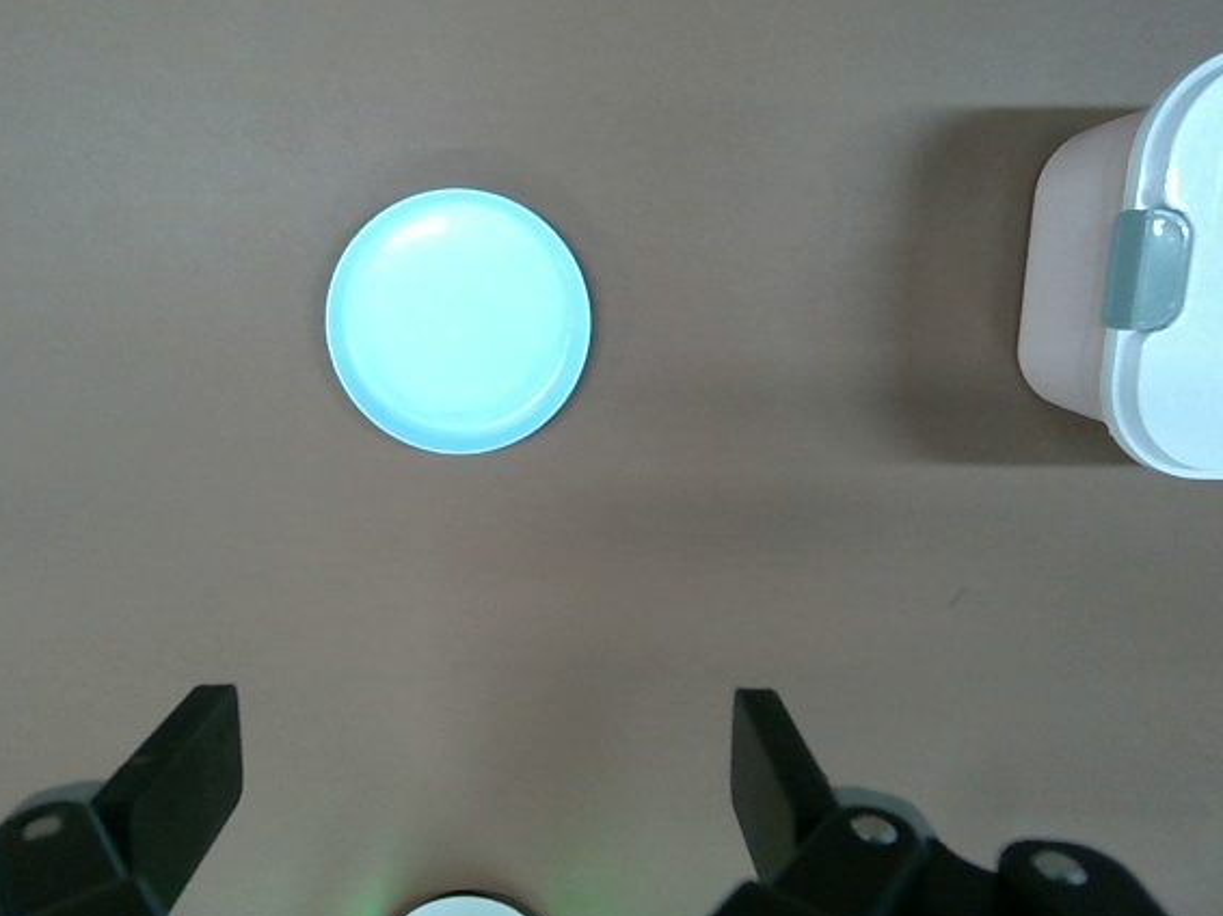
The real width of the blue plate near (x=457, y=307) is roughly 18.4cm.
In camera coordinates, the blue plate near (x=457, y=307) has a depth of 60.1cm.
